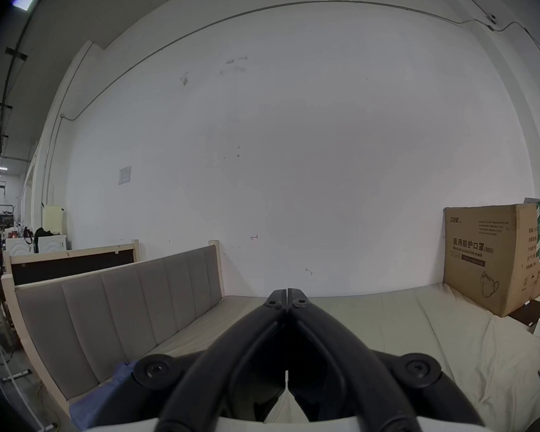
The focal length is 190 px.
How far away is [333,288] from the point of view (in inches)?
42.35

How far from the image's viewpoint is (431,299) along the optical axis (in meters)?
0.72

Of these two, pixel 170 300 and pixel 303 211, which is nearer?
pixel 170 300

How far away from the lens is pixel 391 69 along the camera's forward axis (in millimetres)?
953

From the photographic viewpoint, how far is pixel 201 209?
1.30 meters

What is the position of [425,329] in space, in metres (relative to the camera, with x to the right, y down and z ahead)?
(0.614, 0.469, 0.505)

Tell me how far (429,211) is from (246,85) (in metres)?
1.56

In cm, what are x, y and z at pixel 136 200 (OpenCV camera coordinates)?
(-122.4, -13.6, 149.1)

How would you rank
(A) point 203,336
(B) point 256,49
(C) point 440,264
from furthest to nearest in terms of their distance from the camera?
(B) point 256,49, (C) point 440,264, (A) point 203,336

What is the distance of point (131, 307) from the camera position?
0.53 metres

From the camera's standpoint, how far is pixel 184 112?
1.37 m

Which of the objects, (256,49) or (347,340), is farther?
(256,49)

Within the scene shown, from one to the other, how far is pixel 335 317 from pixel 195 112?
1.70 meters

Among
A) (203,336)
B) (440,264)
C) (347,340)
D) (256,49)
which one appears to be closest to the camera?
(347,340)

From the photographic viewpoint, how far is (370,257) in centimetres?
102.3

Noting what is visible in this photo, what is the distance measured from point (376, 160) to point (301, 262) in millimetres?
784

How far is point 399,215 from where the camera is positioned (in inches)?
38.54

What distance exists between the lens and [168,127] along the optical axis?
1.42 meters

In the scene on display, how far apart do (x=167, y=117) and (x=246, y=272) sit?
58.62 inches

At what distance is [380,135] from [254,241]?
3.459ft

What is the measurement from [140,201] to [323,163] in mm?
1553

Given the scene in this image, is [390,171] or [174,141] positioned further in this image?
[174,141]

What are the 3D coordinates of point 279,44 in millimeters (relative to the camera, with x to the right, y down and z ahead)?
(43, -1443, 1185)
